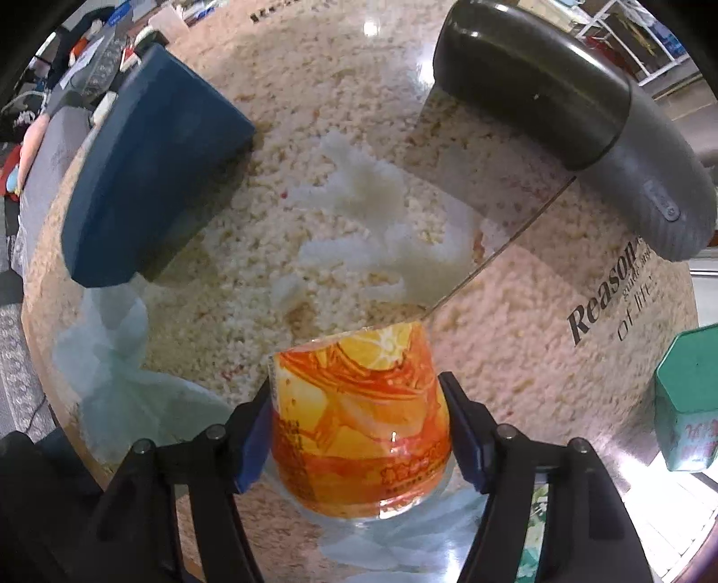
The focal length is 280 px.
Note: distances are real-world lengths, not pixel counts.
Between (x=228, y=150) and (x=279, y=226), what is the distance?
0.149ft

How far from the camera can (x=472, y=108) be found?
115 mm

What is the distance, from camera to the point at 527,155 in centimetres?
11.7

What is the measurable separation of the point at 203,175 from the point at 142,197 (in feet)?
0.101

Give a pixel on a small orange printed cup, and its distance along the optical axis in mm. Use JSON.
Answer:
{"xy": [361, 420], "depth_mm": 66}

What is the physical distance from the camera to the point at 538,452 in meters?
0.065

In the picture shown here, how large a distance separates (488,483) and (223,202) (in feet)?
0.536

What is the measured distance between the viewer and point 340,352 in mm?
69

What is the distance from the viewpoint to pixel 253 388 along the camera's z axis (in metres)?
0.132

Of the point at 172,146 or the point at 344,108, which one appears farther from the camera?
the point at 344,108

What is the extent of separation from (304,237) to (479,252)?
3.29 inches

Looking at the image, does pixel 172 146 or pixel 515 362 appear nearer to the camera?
pixel 172 146

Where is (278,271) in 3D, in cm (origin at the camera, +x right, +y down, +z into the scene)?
(-4.0, -1.6, 12.6)

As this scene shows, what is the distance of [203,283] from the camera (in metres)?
0.128

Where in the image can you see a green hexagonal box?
[689,399]

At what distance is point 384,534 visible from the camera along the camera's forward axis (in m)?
0.139

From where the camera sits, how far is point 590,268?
120mm

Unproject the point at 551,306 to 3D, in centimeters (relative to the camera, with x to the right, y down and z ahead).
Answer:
(10.2, 0.0, 12.3)
